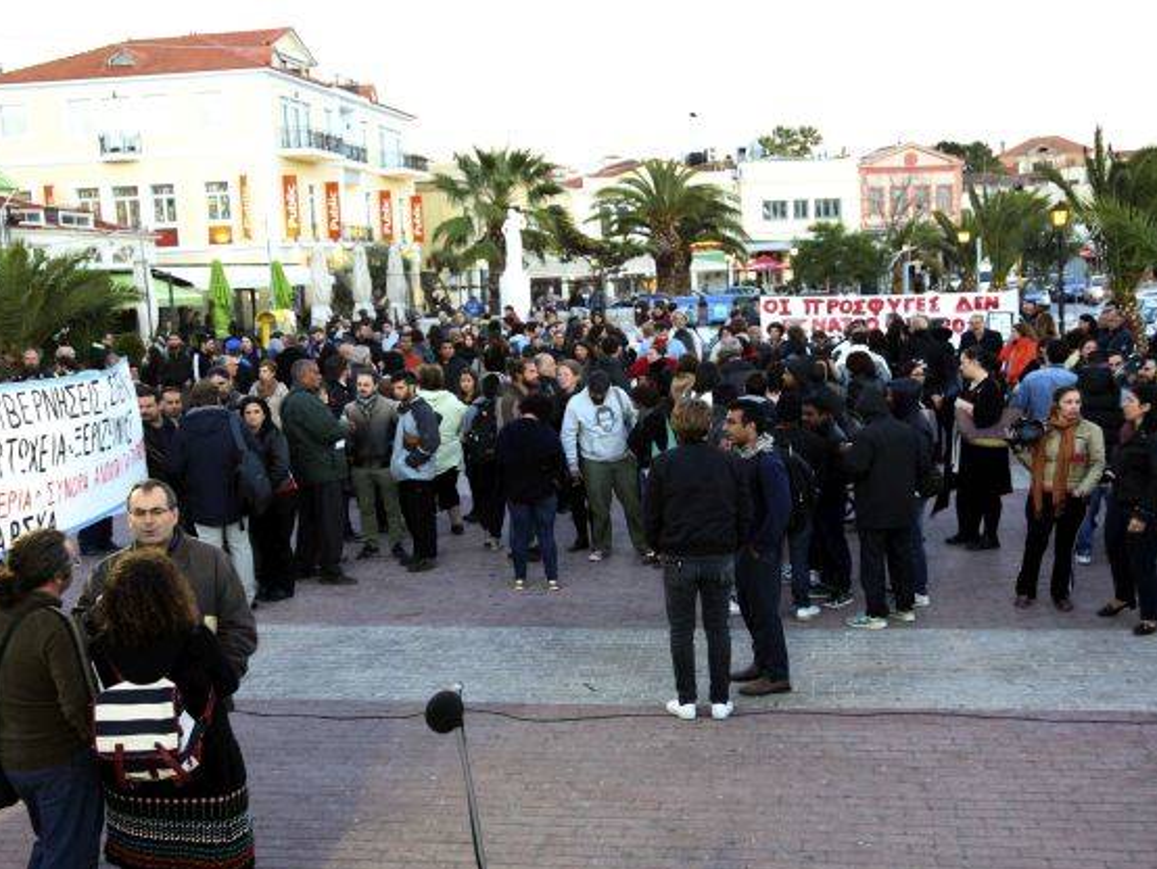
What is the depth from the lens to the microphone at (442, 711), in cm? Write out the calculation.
Edges: (444, 688), (444, 734)
Real size across the view ≈ 14.9 cm
Size in the image = 734 − 688 = 46 px
Focal length ≈ 1320 px
Depth = focal length × real size ÷ size in the image = 1320 × 14.9 ÷ 46 = 427.6 cm
